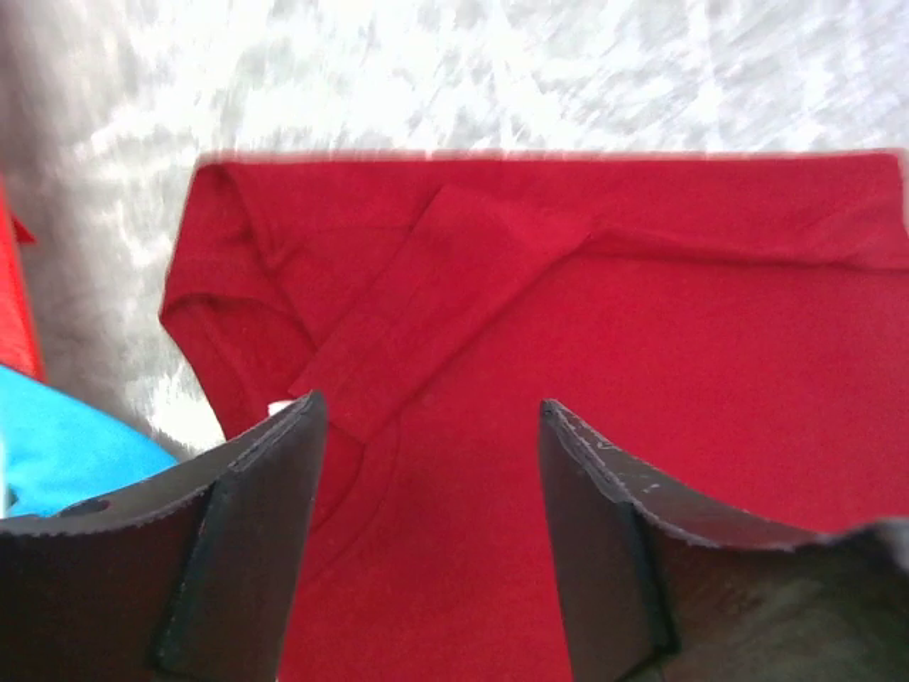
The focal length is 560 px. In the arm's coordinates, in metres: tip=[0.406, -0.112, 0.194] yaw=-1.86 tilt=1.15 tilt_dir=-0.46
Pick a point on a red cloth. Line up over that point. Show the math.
Red cloth: at (708, 306)
Spot straight below the gripper: (333, 445)
Gap right in the picture: about 0.279 m
Gap up in the picture: about 0.113 m
Picture right, in the arm's axes = (cos(yaw), sin(yaw)) = (cos(-1.86), sin(-1.86)) = (-0.285, -0.958)
Picture up, in the arm's axes = (-sin(yaw), cos(yaw)) = (0.958, -0.285)
Move = gap right * picture right + gap up * picture up = 0.279 * (-0.285, -0.958) + 0.113 * (0.958, -0.285) = (0.029, -0.299) m
Goal = tip + move = (0.406, -0.112) + (0.029, -0.299) = (0.435, -0.411) m
Length of the move = sqrt(0.029^2 + (-0.299)^2) = 0.300 m
Lined up to begin with (within 0.02 m)? 0.300 >= 0.02, so no
